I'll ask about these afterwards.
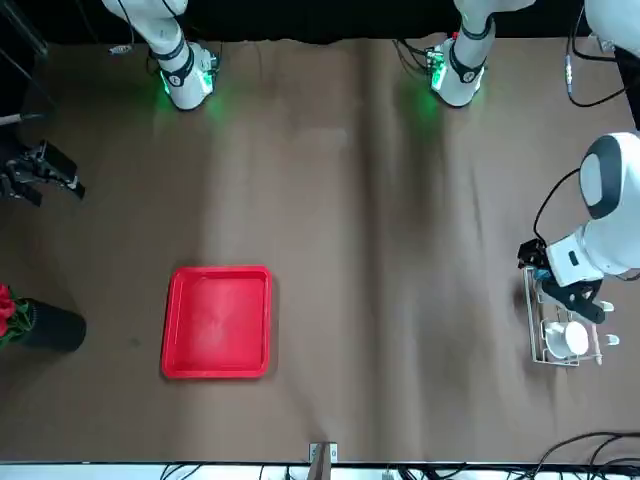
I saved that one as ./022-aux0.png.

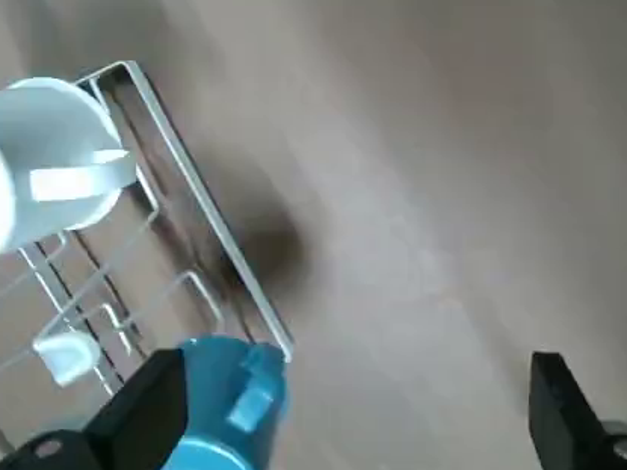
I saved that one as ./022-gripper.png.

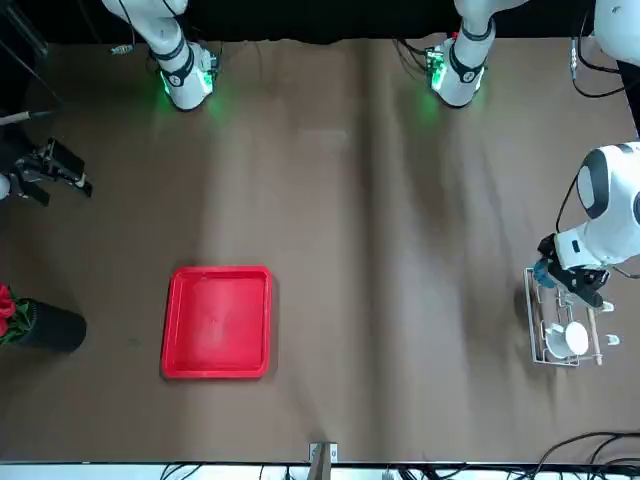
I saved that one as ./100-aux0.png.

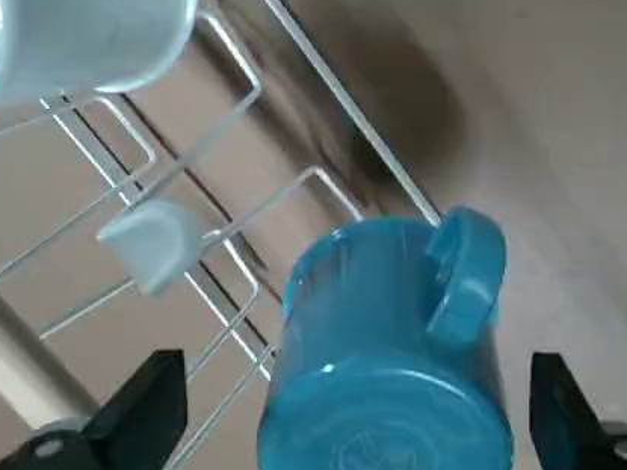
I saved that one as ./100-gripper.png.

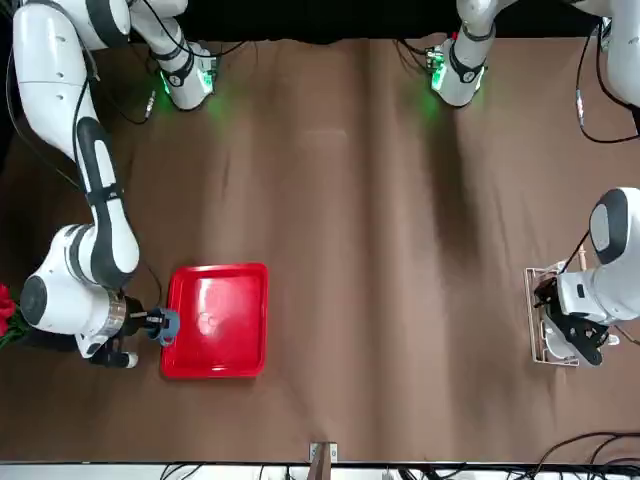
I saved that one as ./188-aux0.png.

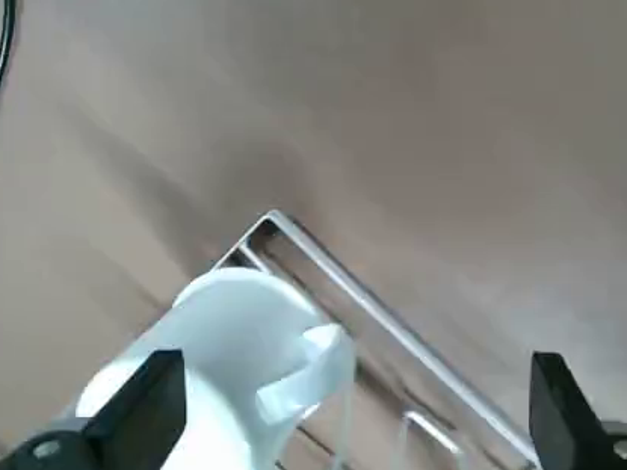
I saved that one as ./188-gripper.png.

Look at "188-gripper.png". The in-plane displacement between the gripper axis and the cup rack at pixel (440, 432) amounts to 3.4 centimetres right and 13.3 centimetres down.
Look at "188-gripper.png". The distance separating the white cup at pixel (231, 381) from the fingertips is 5.7 centimetres.
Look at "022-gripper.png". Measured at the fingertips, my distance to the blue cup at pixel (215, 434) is 12.9 centimetres.
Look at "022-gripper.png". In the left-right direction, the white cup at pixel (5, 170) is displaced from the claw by 13.9 centimetres left.
